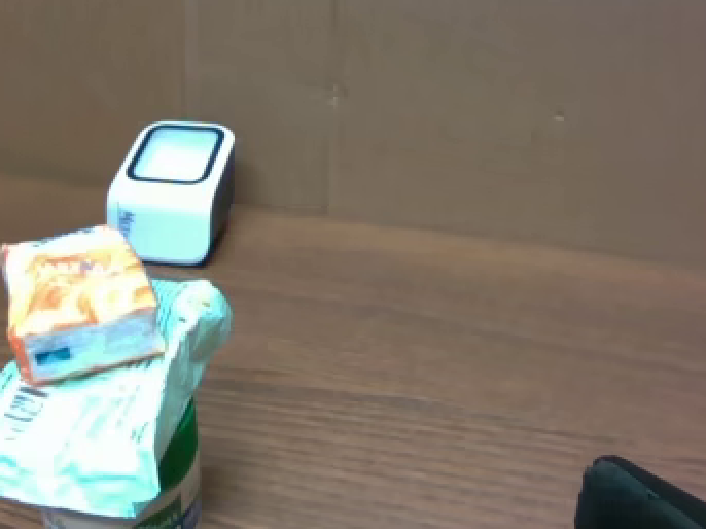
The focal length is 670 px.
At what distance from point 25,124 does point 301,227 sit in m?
0.341

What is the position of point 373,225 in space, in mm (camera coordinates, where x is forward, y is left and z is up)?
(640, -17, 37)

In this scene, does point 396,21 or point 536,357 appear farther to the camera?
point 396,21

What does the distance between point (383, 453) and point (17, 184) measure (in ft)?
1.750

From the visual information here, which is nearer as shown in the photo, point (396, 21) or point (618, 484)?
point (618, 484)

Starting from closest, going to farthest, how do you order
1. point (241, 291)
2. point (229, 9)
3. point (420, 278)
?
point (241, 291), point (420, 278), point (229, 9)

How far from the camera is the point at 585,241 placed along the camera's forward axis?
61.7 cm

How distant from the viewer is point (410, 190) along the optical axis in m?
0.631

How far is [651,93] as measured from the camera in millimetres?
555

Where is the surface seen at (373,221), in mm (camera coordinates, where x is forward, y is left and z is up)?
(651, -18, 42)

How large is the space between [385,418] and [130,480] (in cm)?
20.8

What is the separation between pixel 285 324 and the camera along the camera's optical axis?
1.562 ft

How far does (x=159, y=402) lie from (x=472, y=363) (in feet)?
0.873

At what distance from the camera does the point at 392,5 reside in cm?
56.4

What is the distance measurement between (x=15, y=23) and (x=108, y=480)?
60.9 cm

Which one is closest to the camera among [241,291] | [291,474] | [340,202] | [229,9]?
[291,474]

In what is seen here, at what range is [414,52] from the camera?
0.576 metres

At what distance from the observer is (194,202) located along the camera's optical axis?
522mm

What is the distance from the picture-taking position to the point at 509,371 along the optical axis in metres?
0.447

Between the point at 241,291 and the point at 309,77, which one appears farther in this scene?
the point at 309,77

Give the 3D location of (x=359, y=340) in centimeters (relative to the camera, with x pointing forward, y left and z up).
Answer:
(46.5, -0.3, -5.2)

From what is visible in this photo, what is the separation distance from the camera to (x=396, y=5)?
0.563m

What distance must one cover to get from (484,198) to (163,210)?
0.939ft
